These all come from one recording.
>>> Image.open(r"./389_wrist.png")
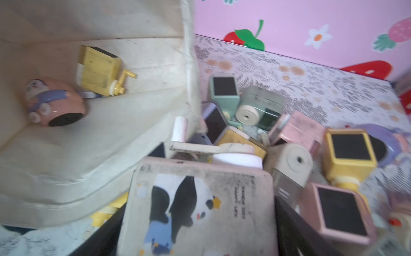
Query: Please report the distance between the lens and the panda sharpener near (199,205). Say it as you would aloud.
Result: six centimetres
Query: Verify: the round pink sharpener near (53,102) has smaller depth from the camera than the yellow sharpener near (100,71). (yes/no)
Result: yes
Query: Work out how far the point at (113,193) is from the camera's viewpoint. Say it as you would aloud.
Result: eighteen centimetres
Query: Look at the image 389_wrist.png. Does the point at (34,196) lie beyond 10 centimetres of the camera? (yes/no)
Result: yes
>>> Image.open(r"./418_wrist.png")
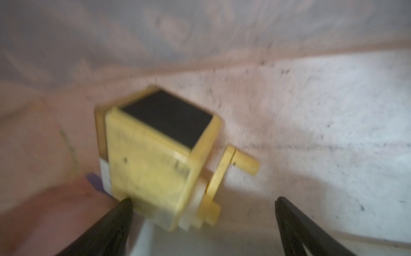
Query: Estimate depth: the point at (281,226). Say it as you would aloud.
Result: nine centimetres
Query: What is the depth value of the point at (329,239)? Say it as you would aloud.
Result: six centimetres
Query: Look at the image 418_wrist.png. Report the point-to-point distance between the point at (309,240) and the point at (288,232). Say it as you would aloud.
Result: two centimetres
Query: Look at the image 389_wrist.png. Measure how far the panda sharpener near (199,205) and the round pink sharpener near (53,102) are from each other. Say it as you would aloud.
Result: thirty-three centimetres
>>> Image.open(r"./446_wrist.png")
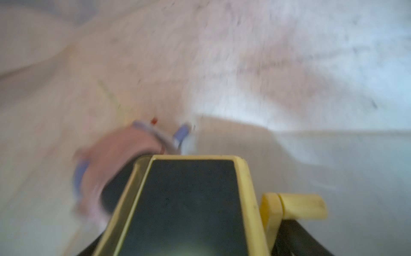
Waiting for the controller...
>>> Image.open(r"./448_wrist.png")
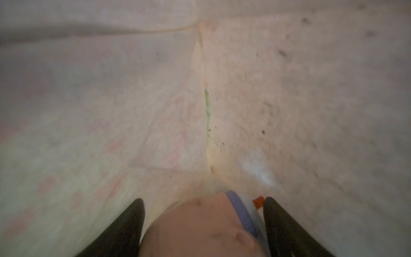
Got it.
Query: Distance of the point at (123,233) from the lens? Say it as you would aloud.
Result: seven centimetres
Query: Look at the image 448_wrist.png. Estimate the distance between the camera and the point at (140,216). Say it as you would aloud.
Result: nine centimetres
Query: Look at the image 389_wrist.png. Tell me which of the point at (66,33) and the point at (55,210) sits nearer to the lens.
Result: the point at (55,210)
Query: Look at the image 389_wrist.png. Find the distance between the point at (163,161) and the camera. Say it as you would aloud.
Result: seven centimetres
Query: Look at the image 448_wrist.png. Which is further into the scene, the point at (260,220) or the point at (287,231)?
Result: the point at (260,220)
